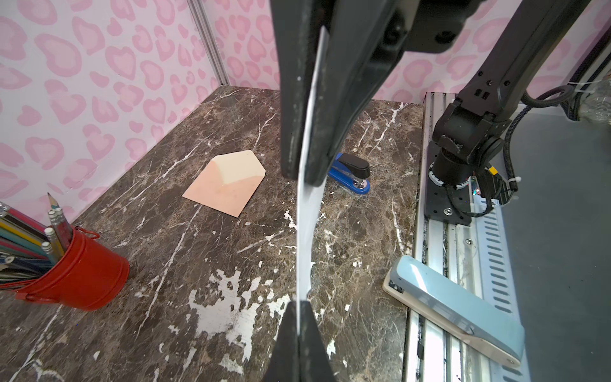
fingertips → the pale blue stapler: 0.26 m
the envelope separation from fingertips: 0.45 m
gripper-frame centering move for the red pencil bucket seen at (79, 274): left by 0.32 m; down by 0.16 m
